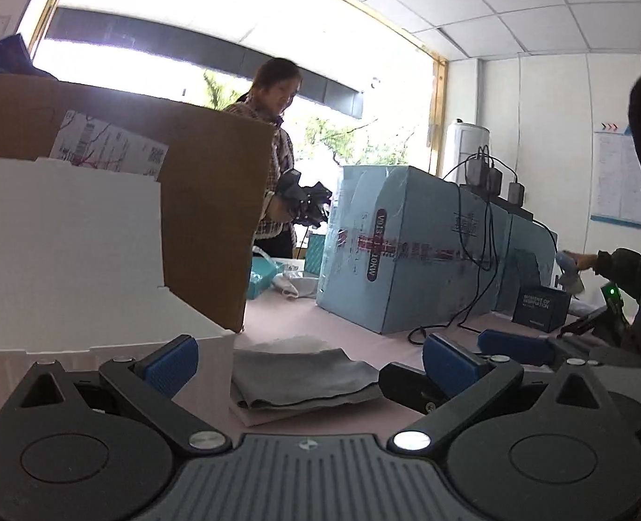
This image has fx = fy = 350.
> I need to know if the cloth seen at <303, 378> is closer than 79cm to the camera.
Yes.
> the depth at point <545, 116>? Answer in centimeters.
224.9
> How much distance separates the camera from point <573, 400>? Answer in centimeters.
7.2
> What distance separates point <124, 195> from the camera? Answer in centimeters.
26.0
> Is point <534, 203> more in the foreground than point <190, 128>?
No.
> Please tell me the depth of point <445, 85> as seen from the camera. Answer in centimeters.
300.7
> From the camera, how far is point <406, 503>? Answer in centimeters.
4.3
